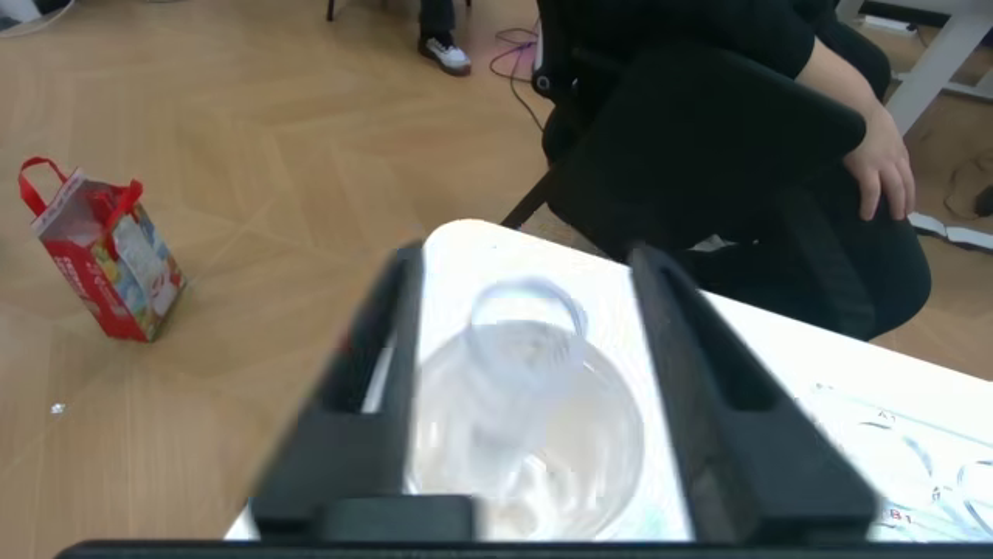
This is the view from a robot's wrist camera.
What's the end-to-end length of the red bag?
A) 0.568 m
B) 0.917 m
C) 0.353 m
D) 1.478 m
=> C
